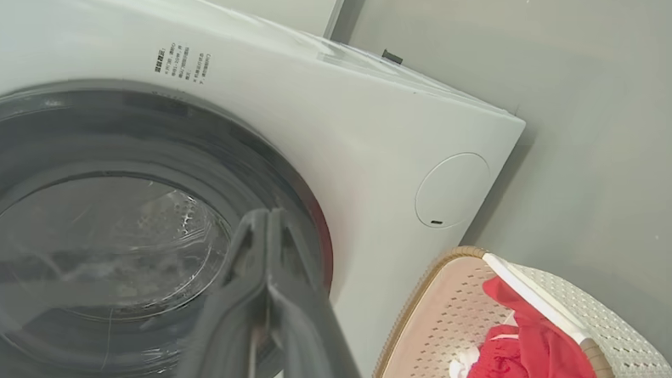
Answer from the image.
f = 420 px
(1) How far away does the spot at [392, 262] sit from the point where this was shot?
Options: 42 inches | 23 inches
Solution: 23 inches
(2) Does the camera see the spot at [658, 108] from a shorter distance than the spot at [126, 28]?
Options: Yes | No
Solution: No
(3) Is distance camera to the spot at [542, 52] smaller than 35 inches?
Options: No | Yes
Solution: Yes
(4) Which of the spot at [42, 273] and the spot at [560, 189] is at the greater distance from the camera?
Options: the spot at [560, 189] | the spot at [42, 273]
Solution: the spot at [560, 189]
